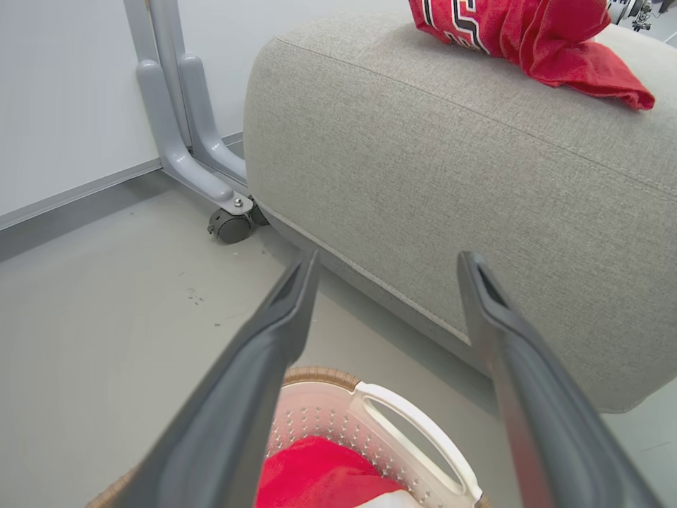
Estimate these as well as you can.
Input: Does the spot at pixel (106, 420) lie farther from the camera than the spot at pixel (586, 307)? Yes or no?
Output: Yes.
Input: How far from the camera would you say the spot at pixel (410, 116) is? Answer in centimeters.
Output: 30.0 centimetres or so.
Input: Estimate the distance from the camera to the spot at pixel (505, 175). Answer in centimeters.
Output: The spot at pixel (505, 175) sits about 26.1 centimetres away.
